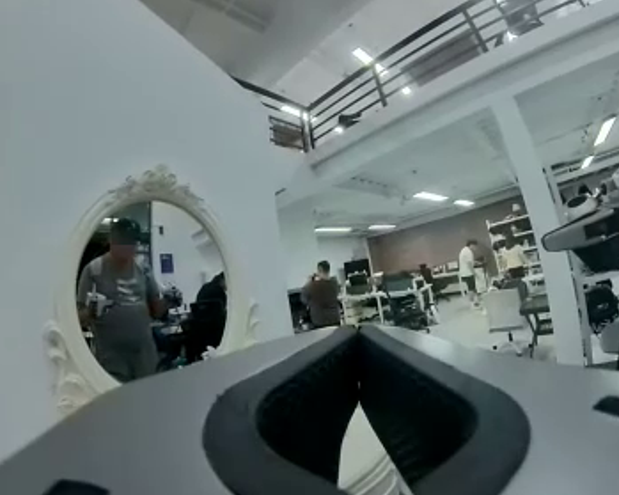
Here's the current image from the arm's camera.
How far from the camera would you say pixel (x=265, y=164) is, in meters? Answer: About 1.06 m.
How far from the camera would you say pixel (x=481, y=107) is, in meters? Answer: About 1.76 m.
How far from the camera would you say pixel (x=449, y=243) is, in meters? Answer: About 5.02 m.
